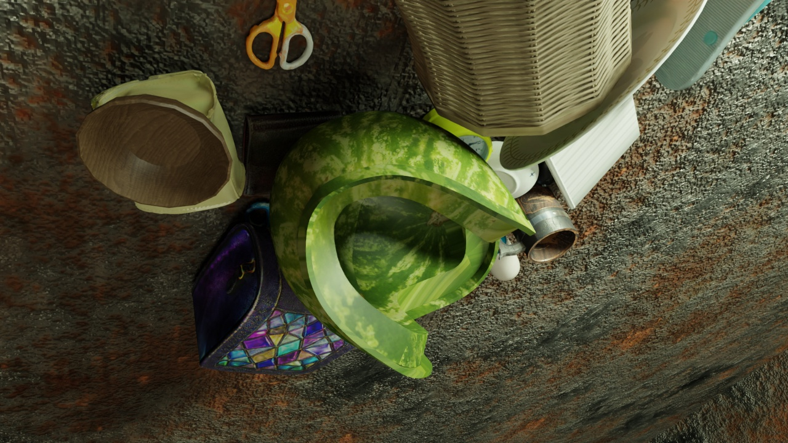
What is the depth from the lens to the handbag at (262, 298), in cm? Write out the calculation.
Edges: (197, 347), (351, 347)
Actual span across the line of sight ≈ 19.7 cm
Span in the image = 351 - 197 = 154 px
Focal length ≈ 560 px
Distance = focal length · actual span / span in the image = 560 · 19.7 / 154 = 71.6 cm
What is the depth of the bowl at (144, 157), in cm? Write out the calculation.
Edges: (79, 152), (229, 152)
Actual span across the line of sight ≈ 12.2 cm
Span in the image = 229 - 79 = 150 px
Distance = focal length · actual span / span in the image = 560 · 12.2 / 150 = 45.5 cm
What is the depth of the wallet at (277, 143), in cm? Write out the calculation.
Edges: (246, 115), (340, 115)
Actual span across the line of sight ≈ 10.2 cm
Span in the image = 340 - 246 = 94 px
Distance = focal length · actual span / span in the image = 560 · 10.2 / 94 = 60.8 cm
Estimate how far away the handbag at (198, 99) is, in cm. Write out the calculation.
Edges: (150, 76), (199, 211)
Actual span across the line of sight ≈ 13.5 cm
Span in the image = √((199 - 150)² + (211 - 76)²) = 144 px
Distance = focal length · actual span / span in the image = 560 · 13.5 / 144 = 52.5 cm
